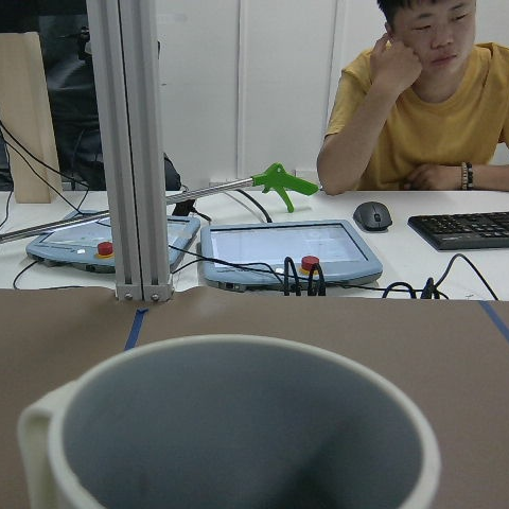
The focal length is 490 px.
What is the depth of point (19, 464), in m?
0.392
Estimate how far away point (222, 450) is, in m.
0.149
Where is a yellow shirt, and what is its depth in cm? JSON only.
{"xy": [462, 127], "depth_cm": 120.4}
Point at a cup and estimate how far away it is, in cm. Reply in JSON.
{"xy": [198, 421], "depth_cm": 14.7}
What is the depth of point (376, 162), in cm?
128.2
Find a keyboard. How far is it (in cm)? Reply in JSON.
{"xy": [484, 230], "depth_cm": 95.2}
